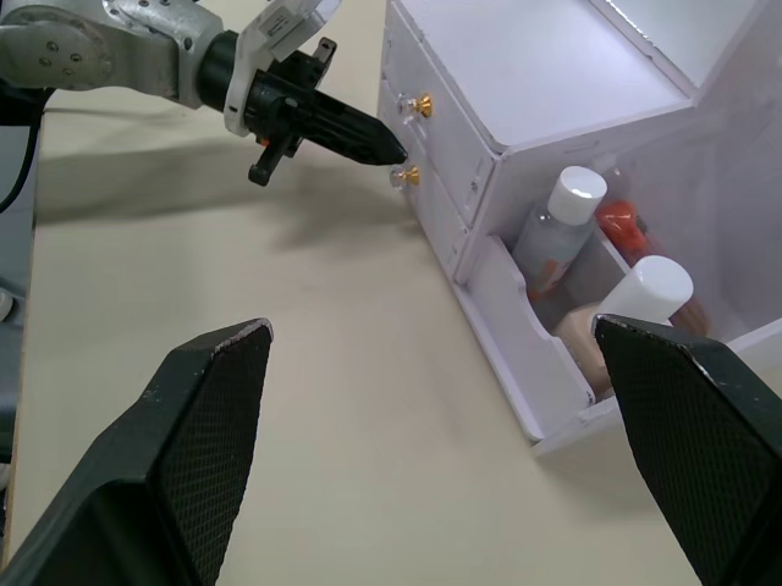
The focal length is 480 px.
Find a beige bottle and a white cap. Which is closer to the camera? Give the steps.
Beige bottle: pixel (655, 289), depth ≈ 19.3 cm
White cap: pixel (579, 192), depth ≈ 22.7 cm
Comparison: 19.3 < 22.7
Answer: beige bottle
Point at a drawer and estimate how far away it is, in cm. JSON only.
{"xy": [460, 155], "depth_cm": 27.0}
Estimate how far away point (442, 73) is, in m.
0.269
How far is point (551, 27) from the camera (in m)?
0.294
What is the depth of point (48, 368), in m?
0.272
